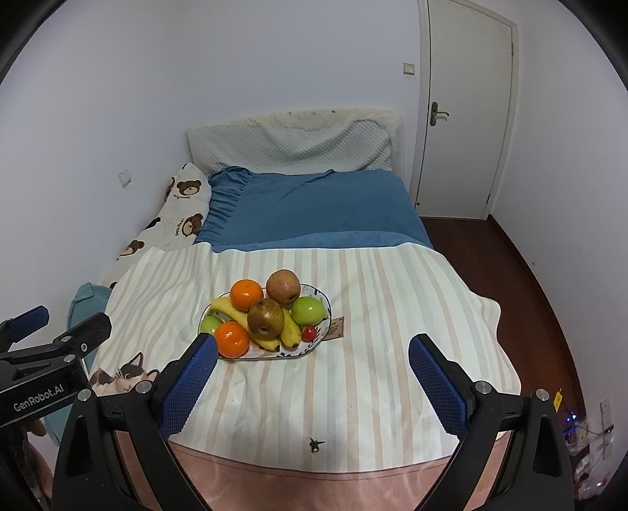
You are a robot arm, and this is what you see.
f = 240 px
<question>What's the straight distance from the brownish pear at (266,317) over to the reddish apple at (283,286), in inches? Answer in a sentence.</question>
<answer>The segment joining the brownish pear at (266,317) and the reddish apple at (283,286) has a length of 3.0 in.</answer>
<question>How wide is the brownish pear at (266,317), for grasping purposes, in inches? Answer in a sentence.</question>
<answer>Width-wise, the brownish pear at (266,317) comes in at 2.4 in.</answer>
<question>Looking at this photo, what's the depth of the plate at (323,296), in inches? Answer in a sentence.</question>
<answer>From where the picture was taken, the plate at (323,296) is about 18.2 in away.</answer>
<question>how far away is the door at (467,110) from the plate at (323,296)
(Unit: inches) Answer in a sentence.</question>
<answer>The door at (467,110) lies at a distance from the plate at (323,296) of about 73.6 in.</answer>
